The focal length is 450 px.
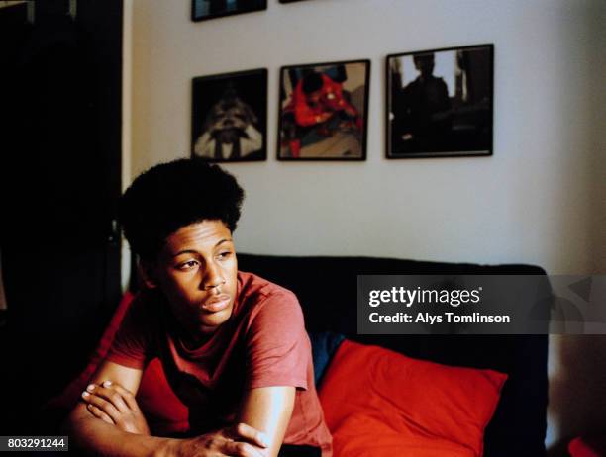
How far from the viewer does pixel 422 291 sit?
1625 mm

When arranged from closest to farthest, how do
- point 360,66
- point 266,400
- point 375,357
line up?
point 266,400 < point 375,357 < point 360,66

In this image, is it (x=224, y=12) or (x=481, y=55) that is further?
(x=224, y=12)

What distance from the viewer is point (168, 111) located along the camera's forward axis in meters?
2.40

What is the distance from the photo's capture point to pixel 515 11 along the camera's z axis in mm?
1718

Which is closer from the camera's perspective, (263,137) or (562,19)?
(562,19)

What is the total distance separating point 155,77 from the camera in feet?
7.98

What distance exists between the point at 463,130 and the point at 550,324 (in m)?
0.81

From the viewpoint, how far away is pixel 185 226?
1.02 metres

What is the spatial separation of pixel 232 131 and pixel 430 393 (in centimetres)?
148

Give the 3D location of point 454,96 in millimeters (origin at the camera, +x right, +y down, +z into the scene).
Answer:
(601, -523, 1795)

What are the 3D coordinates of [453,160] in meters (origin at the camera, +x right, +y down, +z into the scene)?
(0.60, -0.27, 1.81)

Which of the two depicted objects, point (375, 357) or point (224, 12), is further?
point (224, 12)

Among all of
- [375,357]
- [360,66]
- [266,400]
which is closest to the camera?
[266,400]

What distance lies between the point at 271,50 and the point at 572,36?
1243mm

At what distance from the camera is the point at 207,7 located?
228 cm

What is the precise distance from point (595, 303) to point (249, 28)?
1897 mm

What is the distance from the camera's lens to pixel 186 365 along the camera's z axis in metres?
1.11

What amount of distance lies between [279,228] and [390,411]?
99 cm

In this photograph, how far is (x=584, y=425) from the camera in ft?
5.46

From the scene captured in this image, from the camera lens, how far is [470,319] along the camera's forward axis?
1.54 meters

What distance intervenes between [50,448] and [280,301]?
853 mm

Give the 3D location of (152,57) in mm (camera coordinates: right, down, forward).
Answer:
(-805, -917, 2436)
